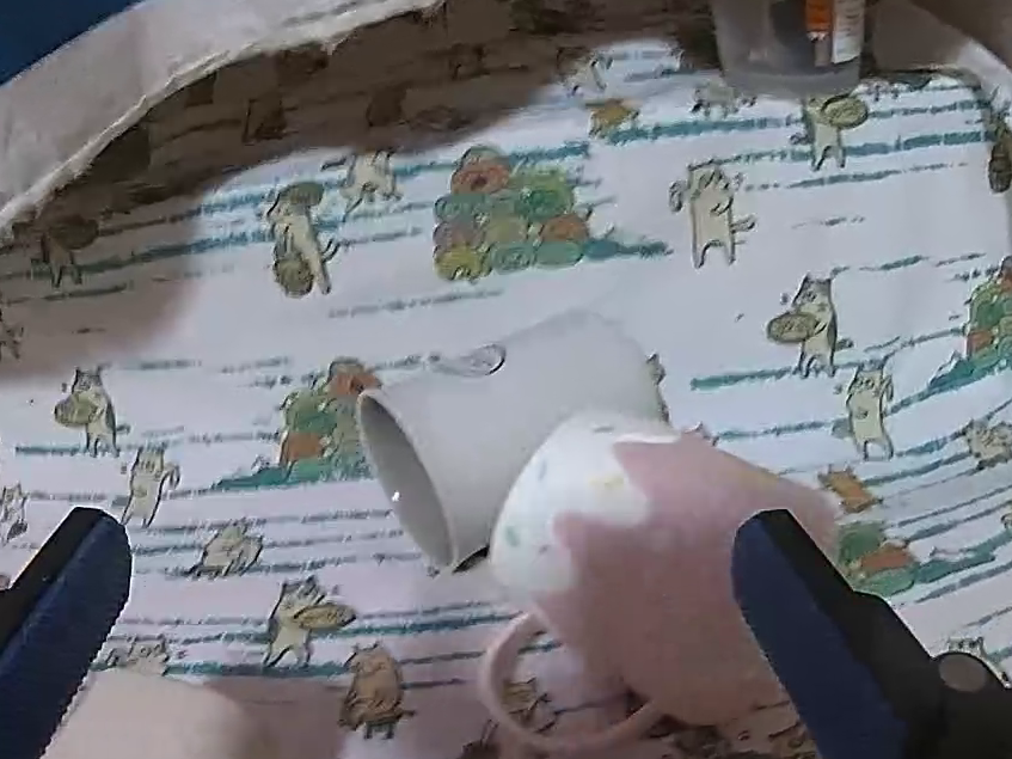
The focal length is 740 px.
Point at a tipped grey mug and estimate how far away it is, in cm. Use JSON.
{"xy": [494, 441], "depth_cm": 26.8}
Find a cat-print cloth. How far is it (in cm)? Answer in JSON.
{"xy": [852, 214], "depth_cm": 32.2}
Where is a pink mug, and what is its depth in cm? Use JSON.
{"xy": [655, 579], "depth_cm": 18.6}
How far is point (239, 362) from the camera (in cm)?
37.1
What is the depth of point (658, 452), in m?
0.21
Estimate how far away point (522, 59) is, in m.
0.41
